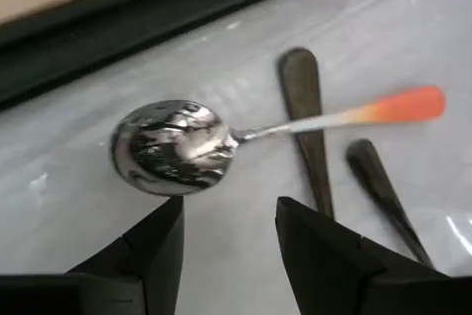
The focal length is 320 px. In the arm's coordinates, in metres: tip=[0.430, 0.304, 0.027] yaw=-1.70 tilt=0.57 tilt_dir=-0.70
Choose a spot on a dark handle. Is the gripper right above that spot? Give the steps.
Dark handle: pixel (362, 156)
Spot straight below the gripper: (211, 209)
Error right in the image ≈ 0.076 m
Error up in the image ≈ 0.024 m
Image right, in the arm's axes = (cos(yaw), sin(yaw)) = (cos(-1.70), sin(-1.70)) = (-0.129, -0.992)
Image up, in the arm's axes = (-sin(yaw), cos(yaw)) = (0.992, -0.129)
Move = error right * image right + error up * image up = 0.076 * (-0.129, -0.992) + 0.024 * (0.992, -0.129) = (0.014, -0.078) m
Goal = tip + move = (0.430, 0.304) + (0.014, -0.078) = (0.444, 0.226) m
Distance to move = sqrt(0.014^2 + (-0.078)^2) = 0.079 m
Lined up (within 0.02 m)? 0.079 >= 0.02, so no
